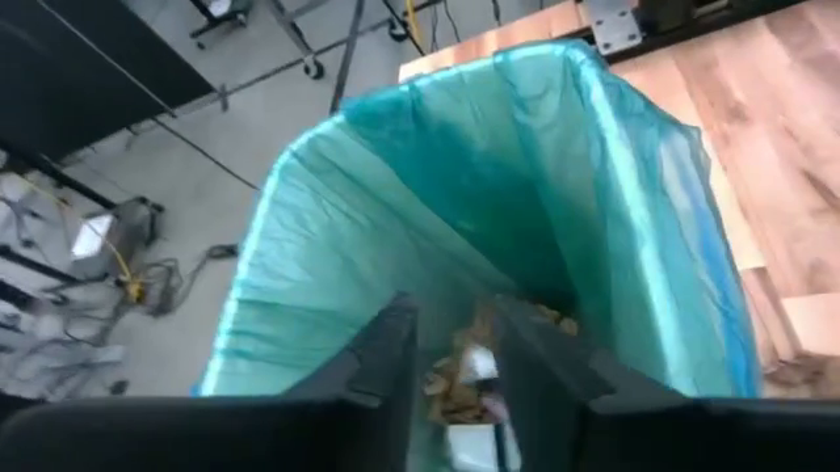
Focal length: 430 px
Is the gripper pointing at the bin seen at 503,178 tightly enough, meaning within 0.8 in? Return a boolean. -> false
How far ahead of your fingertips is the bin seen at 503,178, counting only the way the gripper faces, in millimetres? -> It's 153 mm.
